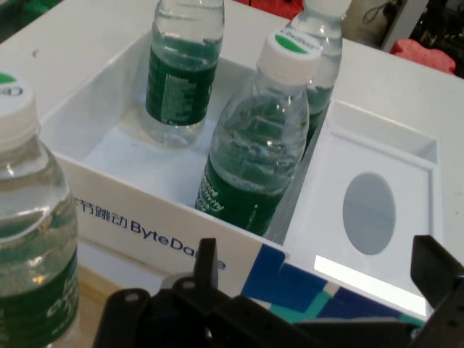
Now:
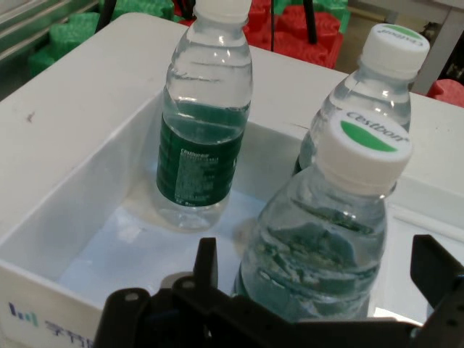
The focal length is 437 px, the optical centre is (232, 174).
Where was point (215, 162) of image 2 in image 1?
[193, 86]
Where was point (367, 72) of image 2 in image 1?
[309, 12]
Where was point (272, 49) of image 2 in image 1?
[249, 4]
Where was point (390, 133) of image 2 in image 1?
[307, 44]
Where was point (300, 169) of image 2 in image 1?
hidden
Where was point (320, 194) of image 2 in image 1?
[264, 89]
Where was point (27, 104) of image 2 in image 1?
[31, 42]
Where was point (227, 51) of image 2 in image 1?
out of view
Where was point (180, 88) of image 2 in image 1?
[166, 24]
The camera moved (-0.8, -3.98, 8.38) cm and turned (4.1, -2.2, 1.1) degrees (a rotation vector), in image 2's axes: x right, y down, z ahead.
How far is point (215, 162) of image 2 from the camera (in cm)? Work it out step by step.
In image 1: (193, 86)
Lens distortion: small
Without the rotation = (193, 86) rotated by (-4.1, 2.2, -1.1) degrees = (209, 119)
Shift in y = 119 - 162 = -43 px
Pixels from centre = 119 - 174 = -55 px
Depth = (focal length · move down - pixels from centre · move ahead) / shift = (437 · (-3.98) - (-55) · 8.38) / (-43) = (-1739.26 - (-460.9)) / (-43) = -1278.36 / (-43) = 29.7 cm
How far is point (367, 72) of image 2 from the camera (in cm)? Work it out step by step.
In image 1: (309, 12)
Lens distortion: small
Without the rotation = (309, 12) rotated by (-4.1, 2.2, -1.1) degrees = (322, 44)
Shift in x = 322 - 367 = -45 px
Pixels from centre = 322 - 232 = 90 px
Depth = (focal length · move right - pixels from centre · move ahead) / shift = (437 · (-0.8) - 90 · 8.38) / (-45) = (-349.6 - 754.2) / (-45) = -1103.8 / (-45) = 24.5 cm
